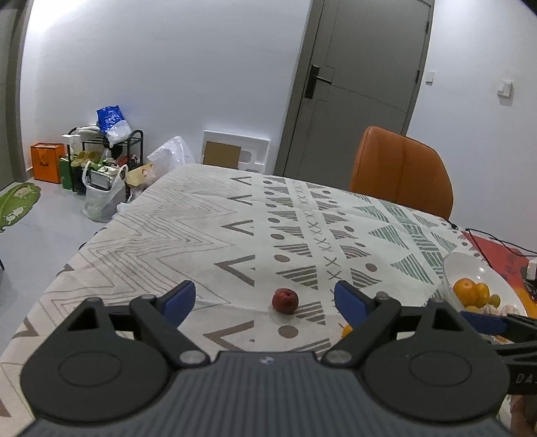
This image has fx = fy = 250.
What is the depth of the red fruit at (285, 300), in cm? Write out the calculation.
Real span ≈ 2.6 cm
Opposite edges: (272, 296), (298, 305)
Span in pixels = √((298 - 272)² + (305 - 296)²) = 28 px
Distance from the camera = focal length × real span / span in pixels = 250 × 2.6 / 28 = 23.2 cm
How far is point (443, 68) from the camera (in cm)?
107.4
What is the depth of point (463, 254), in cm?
32.4
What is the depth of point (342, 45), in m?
1.289
